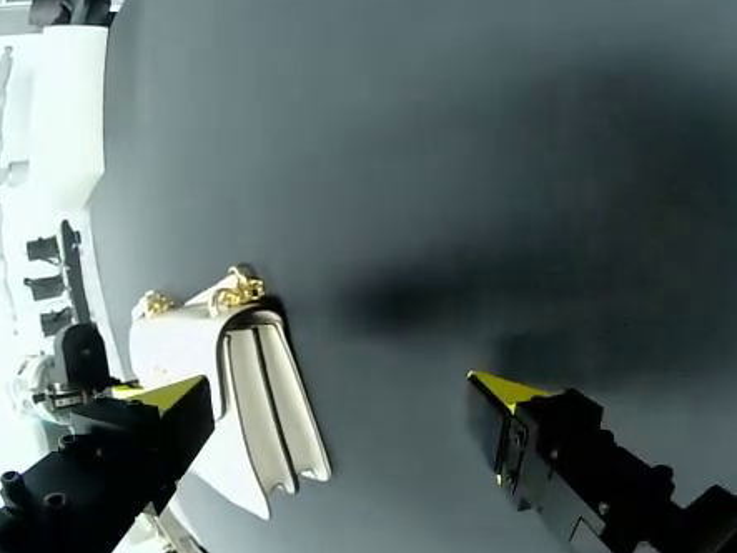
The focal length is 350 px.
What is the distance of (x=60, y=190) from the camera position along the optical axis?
45.0 centimetres

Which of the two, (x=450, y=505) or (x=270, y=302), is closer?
(x=450, y=505)

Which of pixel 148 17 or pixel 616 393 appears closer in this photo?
pixel 616 393

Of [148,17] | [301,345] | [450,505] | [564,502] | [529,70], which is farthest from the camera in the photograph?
[148,17]

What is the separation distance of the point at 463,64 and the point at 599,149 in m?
0.060

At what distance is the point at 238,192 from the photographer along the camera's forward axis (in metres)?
0.213

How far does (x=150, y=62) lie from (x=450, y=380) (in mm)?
421

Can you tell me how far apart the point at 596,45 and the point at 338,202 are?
5.23 inches

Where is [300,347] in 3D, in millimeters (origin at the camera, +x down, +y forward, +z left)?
(43, 204, 40)

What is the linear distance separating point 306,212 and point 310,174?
2.0 centimetres

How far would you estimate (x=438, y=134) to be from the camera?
0.421 feet

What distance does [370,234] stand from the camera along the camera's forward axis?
6.23 inches

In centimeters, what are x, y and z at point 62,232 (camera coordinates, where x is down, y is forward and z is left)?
(-19.1, 127.6, 154.7)

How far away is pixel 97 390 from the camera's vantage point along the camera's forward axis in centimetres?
30.1

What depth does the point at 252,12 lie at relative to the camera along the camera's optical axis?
17.5 centimetres

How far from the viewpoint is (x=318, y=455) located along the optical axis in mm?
212

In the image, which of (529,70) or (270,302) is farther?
(270,302)

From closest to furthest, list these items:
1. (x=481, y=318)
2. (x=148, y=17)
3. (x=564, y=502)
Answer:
(x=564, y=502), (x=481, y=318), (x=148, y=17)

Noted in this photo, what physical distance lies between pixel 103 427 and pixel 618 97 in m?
0.174

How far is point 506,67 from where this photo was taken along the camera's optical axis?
10.5 centimetres

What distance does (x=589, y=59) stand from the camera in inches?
3.39

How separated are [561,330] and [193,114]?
0.286 meters

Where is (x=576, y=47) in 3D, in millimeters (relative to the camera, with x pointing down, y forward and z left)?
(-77, 87, -75)
